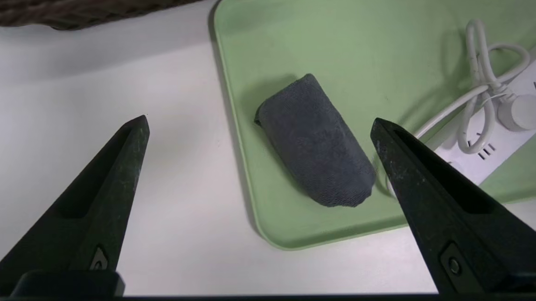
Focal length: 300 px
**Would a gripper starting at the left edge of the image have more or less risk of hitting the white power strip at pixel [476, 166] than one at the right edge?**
Less

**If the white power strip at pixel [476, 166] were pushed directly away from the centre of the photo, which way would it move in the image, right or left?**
Right

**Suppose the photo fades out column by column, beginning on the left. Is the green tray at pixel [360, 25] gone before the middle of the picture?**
No

